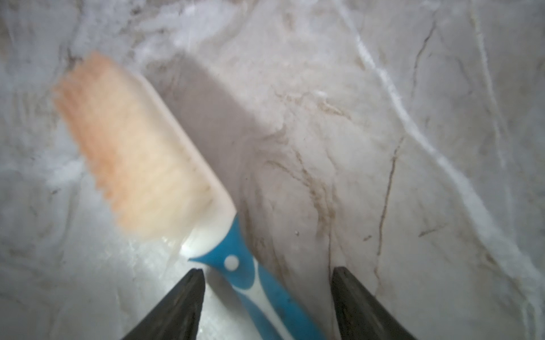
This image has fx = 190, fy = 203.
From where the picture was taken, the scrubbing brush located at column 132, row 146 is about 79 millimeters away.
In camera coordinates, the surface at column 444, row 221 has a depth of 94 millimeters.
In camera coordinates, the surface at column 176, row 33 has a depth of 112 millimeters.
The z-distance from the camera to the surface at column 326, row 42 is 105 millimeters.
